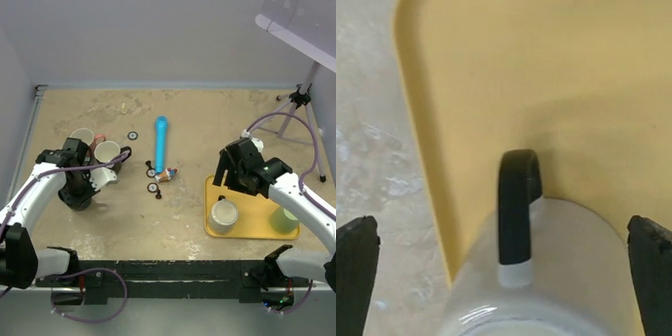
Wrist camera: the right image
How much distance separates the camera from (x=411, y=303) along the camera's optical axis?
0.299m

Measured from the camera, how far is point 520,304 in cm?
18.1

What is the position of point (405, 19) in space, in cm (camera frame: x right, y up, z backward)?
(-4.7, 7.1, -23.7)

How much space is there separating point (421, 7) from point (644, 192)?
0.459 feet

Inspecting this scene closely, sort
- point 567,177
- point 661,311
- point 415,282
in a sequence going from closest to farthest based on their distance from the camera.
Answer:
point 661,311 < point 567,177 < point 415,282

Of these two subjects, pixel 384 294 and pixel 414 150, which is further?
pixel 384 294

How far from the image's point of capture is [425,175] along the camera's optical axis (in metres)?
0.258

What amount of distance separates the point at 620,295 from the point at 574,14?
12.4 centimetres

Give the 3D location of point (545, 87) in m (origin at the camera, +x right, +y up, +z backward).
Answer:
(0.019, 0.038, -0.239)

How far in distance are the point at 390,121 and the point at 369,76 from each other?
25 mm

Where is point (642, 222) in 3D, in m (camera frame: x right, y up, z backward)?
(0.039, -0.015, -0.141)

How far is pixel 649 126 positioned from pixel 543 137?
5.1 cm

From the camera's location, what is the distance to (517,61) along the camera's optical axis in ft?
0.777

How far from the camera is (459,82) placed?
246 mm

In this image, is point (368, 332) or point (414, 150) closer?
point (414, 150)

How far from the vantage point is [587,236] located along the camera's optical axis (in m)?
0.226

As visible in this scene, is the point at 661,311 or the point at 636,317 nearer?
the point at 661,311

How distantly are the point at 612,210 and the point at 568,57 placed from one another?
8.0 cm

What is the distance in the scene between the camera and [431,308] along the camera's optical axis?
0.978ft

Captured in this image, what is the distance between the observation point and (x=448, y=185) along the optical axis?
0.872 feet

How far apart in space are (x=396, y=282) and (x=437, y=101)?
0.115m

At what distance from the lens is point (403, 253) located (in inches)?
11.35

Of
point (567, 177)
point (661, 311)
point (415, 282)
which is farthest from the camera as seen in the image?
point (415, 282)
